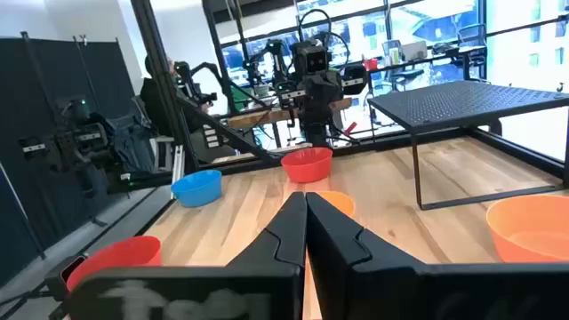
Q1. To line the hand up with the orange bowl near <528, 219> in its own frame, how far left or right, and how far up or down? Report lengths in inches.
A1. 11.0 right, 5.2 down

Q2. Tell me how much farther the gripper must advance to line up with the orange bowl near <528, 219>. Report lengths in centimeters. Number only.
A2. 19.7

